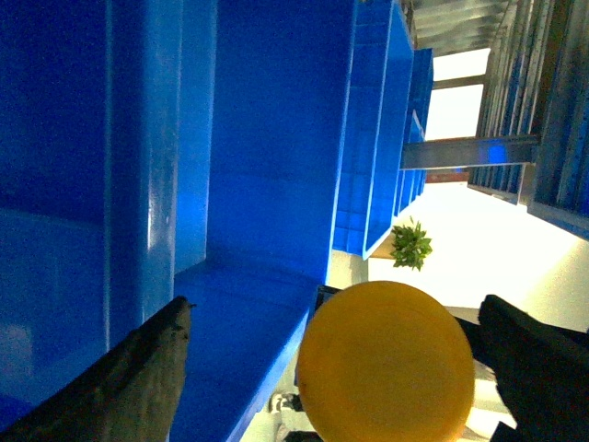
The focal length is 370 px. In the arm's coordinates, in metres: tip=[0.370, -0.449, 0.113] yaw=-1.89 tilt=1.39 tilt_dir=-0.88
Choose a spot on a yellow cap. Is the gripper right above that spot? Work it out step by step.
Yellow cap: at (386, 365)
Going straight down, the gripper lands at: (149, 314)
Error right in the picture ~ 0.007 m
Error up in the picture ~ -0.016 m
Picture right, in the arm's axes = (cos(yaw), sin(yaw)) = (cos(-1.89), sin(-1.89)) = (-0.314, -0.949)
Picture up, in the arm's axes = (-sin(yaw), cos(yaw)) = (0.949, -0.314)
Move = error right * picture right + error up * picture up = 0.007 * (-0.314, -0.949) + (-0.016) * (0.949, -0.314) = (-0.017, -0.002) m
Target = tip + move = (0.370, -0.449) + (-0.017, -0.002) = (0.353, -0.451) m
Distance to move = sqrt((-0.017)**2 + (-0.002)**2) = 0.017 m
Lined up (within 0.02 m)? 0.017 < 0.02, so yes
